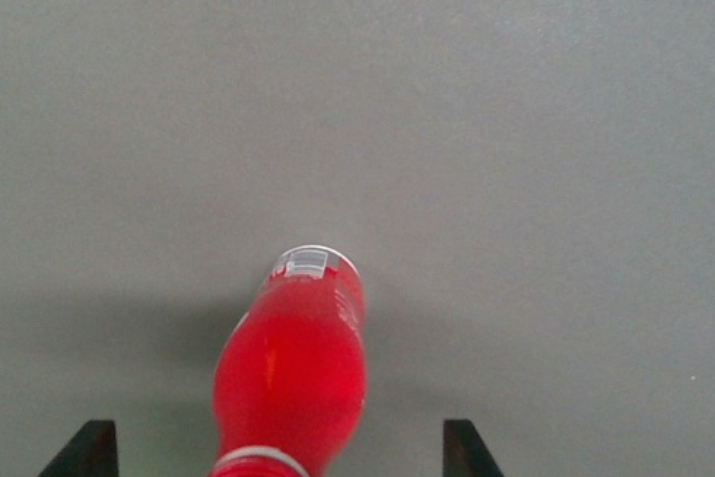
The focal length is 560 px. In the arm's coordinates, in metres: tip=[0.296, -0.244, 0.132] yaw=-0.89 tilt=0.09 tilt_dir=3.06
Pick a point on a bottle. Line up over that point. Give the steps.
Bottle: at (289, 391)
Where the gripper would land: (273, 431)
Error right in the picture ≈ 0.003 m
Error up in the picture ≈ 0.005 m
Picture right, in the arm's axes = (cos(yaw), sin(yaw)) = (cos(-0.89), sin(-0.89)) = (0.629, -0.777)
Picture up, in the arm's axes = (-sin(yaw), cos(yaw)) = (0.777, 0.629)
Move = error right × picture right + error up × picture up = 0.003 × (0.629, -0.777) + 0.005 × (0.777, 0.629) = (0.006, 0.001) m
Goal = tip + move = (0.296, -0.244) + (0.006, 0.001) = (0.302, -0.243) m
Distance to move = √(0.006² + 0.001²) = 0.006 m
Lined up to begin with (within 0.02 m)? 0.006 < 0.02, so yes
